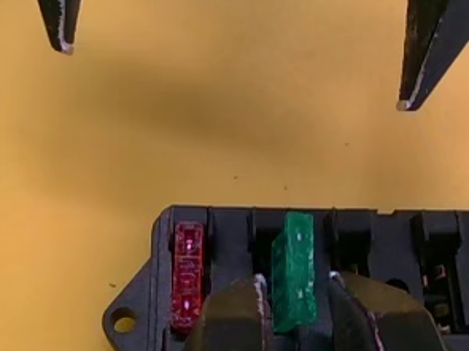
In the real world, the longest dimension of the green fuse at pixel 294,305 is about 23 mm.
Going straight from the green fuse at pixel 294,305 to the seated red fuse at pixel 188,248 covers 26 mm.
